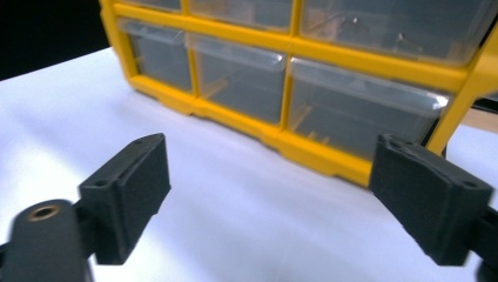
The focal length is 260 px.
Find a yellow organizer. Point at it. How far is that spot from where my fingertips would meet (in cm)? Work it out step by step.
Where the fingertips would meet: at (268, 160), depth ≈ 11.2 cm
Yellow organizer: at (321, 73), depth ≈ 19.3 cm
Ahead = object depth - fingertip depth = 19.3 - 11.2 = 8.1 cm
Right of the fingertips ≈ 4.7 cm
Down from the fingertips ≈ -6.0 cm
Straight-line distance = sqrt(ahead^2 + right^2 + down^2) = sqrt(8.1^2 + 4.7^2 + (-6.0)^2) = 11.1 cm
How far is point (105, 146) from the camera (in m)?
0.285
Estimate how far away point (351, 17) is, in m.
0.175
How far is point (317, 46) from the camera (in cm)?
19.2
